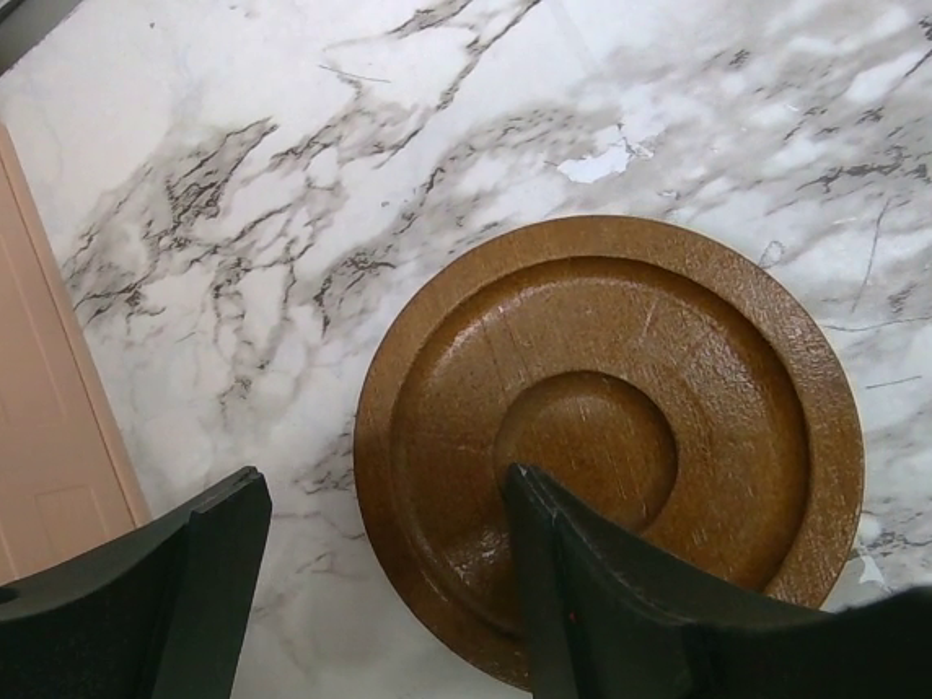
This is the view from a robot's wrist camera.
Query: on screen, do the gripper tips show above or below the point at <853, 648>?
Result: above
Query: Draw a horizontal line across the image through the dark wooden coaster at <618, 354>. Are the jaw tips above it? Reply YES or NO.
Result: NO
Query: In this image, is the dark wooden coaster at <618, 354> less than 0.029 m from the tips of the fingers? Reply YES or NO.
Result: NO
